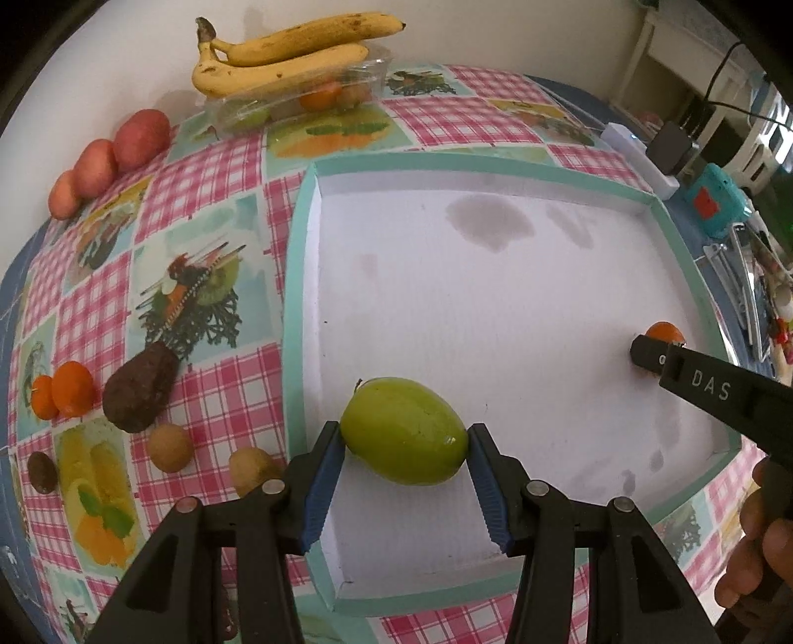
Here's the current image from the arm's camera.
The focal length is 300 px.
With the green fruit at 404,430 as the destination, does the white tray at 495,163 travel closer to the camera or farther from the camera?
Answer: closer
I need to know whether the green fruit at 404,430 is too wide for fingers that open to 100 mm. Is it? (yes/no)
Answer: No.
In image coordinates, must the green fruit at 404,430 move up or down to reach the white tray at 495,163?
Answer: up
